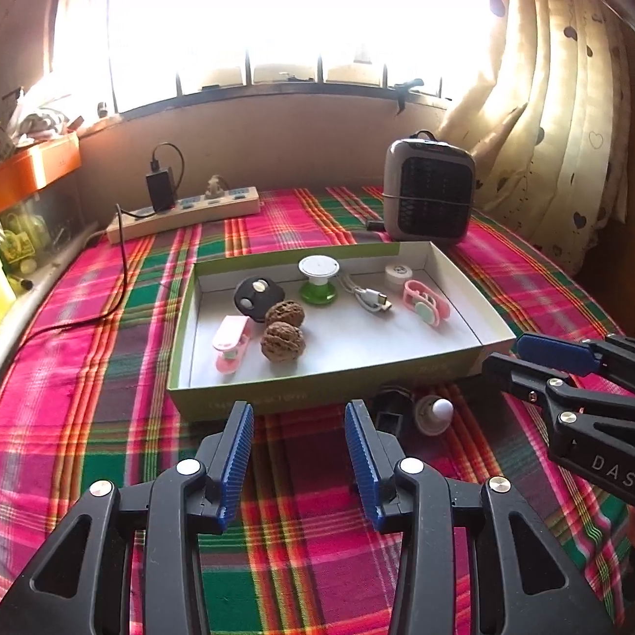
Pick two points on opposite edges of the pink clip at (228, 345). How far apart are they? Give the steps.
Real size: about 4.4 cm
Opposite edges: (218, 371), (240, 315)
Size in the image = sqrt((240 - 218)^2 + (371 - 315)^2) = 60 px
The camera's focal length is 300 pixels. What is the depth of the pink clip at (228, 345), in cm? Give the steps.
Distance from the camera = focal length * real size / size in the image = 300 * 4.4 / 60 = 22.0 cm
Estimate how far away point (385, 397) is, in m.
0.170
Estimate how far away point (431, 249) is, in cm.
28.3
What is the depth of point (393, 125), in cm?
49.7
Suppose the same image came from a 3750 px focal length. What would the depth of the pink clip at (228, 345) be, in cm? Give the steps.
Distance from the camera = focal length * real size / size in the image = 3750 * 4.4 / 60 = 275.0 cm
